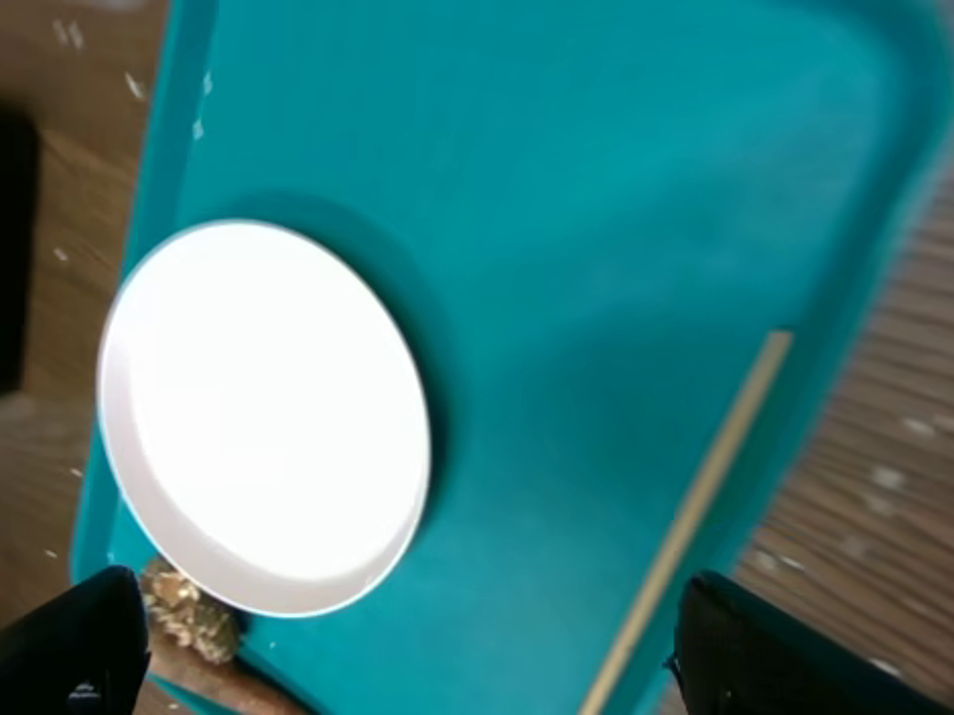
Moving left or right — which one takes the gripper away from the thin wooden stick at pixel (709, 476)?
left

Which way do you shift the gripper sideways to widen the gap between it and the teal tray at pixel (609, 179)?
left

To bring the thin wooden stick at pixel (709, 476) over to the teal tray at pixel (609, 179), does the robot need to move it down or up in the image?
up

